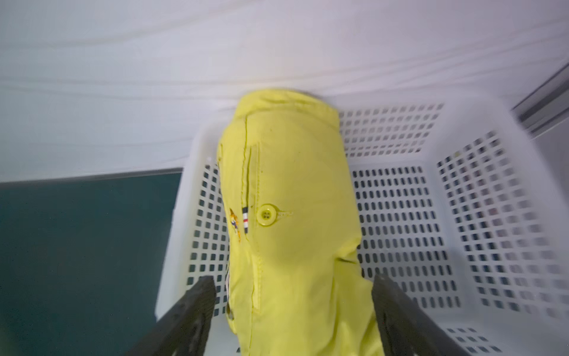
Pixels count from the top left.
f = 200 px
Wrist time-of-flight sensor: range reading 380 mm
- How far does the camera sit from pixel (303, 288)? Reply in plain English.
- The camera is 5.7 in from pixel (303, 288).
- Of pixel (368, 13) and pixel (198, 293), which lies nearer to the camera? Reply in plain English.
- The nearer one is pixel (198, 293).
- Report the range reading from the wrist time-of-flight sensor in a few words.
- 380 mm
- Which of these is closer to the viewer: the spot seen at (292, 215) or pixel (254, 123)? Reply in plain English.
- The spot seen at (292, 215), it seems.
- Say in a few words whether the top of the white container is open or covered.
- Open at the top
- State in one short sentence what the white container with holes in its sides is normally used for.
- It is normally used for holding or carrying items such as laundry.
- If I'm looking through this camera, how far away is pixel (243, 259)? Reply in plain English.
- About 6.3 in from the camera.
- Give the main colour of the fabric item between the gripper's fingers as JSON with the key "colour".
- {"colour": "yellow"}
